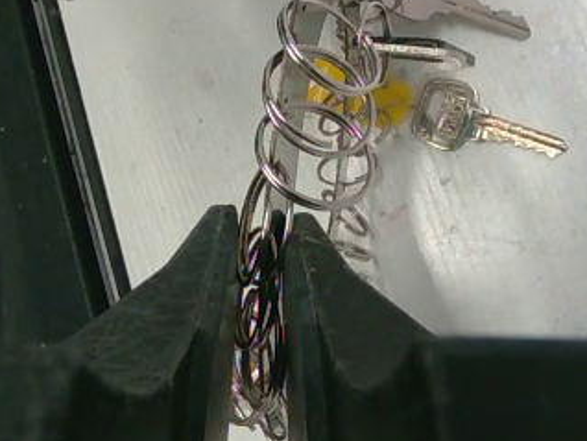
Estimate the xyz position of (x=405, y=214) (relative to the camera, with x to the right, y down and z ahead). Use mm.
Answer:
(41, -3, 269)

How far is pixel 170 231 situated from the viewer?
318 millimetres

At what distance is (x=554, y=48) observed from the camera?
24.5 cm

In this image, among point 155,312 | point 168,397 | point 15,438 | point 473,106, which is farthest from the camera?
point 473,106

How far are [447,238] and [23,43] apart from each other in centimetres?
23.7

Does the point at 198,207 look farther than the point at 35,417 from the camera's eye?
Yes

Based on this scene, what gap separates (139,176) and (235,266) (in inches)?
8.07

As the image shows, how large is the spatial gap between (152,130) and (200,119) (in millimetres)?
26

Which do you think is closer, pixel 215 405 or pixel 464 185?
pixel 215 405

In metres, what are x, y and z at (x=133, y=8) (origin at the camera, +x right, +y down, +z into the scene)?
(-0.075, -0.099, 0.329)

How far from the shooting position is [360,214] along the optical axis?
0.277 m

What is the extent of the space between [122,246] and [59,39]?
4.39 inches

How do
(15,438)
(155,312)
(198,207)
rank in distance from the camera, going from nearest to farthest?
1. (15,438)
2. (155,312)
3. (198,207)

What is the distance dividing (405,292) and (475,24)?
0.100 meters

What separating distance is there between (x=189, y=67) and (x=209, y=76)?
12 mm

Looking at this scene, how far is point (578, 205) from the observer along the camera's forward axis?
0.242 m

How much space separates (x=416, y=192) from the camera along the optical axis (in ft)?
0.877

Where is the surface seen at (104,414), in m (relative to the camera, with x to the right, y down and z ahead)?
(-0.011, 0.011, 0.044)

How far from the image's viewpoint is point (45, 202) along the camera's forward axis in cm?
35.2

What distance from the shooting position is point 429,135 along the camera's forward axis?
264 millimetres

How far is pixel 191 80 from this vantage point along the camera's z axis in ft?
1.029

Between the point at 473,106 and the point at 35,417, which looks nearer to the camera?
the point at 35,417

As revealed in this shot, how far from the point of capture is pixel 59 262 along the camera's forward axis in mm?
347
